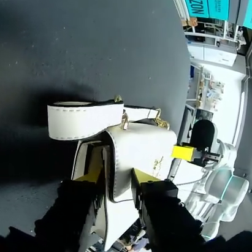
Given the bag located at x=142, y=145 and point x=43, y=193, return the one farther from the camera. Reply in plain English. I'd go with the bag located at x=142, y=145.
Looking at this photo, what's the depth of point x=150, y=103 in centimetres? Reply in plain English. It's 23.0cm away.
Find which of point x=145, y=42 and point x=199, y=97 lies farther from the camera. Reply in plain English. My answer is point x=199, y=97.
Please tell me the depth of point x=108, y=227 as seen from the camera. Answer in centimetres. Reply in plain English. Roughly 9.8cm.
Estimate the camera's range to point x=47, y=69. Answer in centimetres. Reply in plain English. Maybe 7.0cm.
